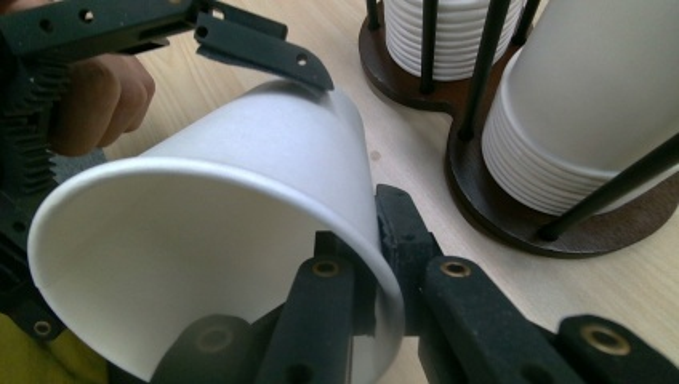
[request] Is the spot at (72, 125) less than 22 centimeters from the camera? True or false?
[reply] true
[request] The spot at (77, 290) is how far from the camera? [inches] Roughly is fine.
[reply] ~3 inches
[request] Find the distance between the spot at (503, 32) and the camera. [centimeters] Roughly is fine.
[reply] ~17 centimeters
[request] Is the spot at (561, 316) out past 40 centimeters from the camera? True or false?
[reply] false
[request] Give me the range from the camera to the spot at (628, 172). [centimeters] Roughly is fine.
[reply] ~11 centimeters
